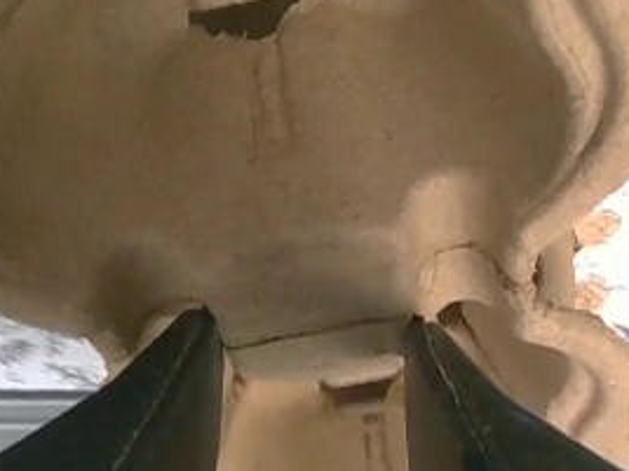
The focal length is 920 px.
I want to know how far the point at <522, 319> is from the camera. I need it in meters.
approx. 0.139 m
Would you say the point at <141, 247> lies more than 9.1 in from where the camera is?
no
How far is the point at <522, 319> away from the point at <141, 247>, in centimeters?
approx. 5.8 cm
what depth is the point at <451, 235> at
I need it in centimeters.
approx. 13.6 cm
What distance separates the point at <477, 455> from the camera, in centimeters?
approx. 8.8 cm
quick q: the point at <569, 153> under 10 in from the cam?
yes
